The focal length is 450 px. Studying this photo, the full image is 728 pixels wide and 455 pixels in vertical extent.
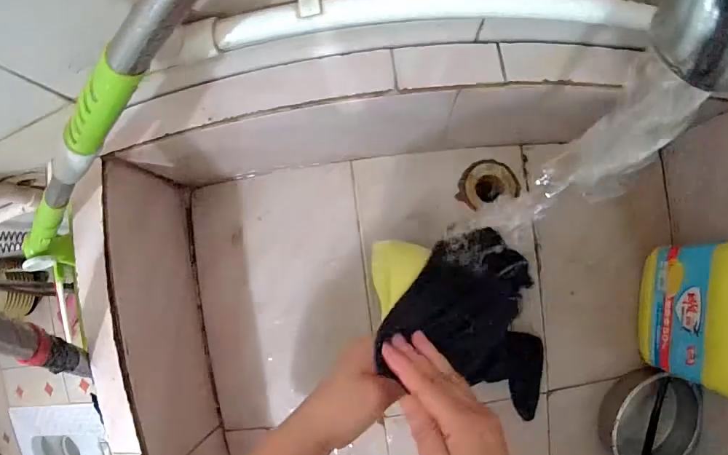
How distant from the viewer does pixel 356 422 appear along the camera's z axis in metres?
0.294

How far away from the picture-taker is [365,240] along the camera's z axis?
504 mm

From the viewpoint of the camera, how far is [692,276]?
36.6 centimetres

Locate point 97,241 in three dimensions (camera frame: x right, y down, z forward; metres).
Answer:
(-0.230, 0.002, 0.338)

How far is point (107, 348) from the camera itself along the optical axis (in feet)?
1.077

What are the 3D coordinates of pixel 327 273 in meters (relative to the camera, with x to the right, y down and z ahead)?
(-0.041, 0.051, 0.504)

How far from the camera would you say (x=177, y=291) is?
18.32 inches

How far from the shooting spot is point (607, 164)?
0.492 metres

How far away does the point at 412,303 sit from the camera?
1.094ft

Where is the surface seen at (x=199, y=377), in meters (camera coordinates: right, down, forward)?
(-0.193, 0.165, 0.471)

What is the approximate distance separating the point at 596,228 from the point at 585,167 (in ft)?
0.251

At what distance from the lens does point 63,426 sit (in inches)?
38.30

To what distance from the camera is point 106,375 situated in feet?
1.081
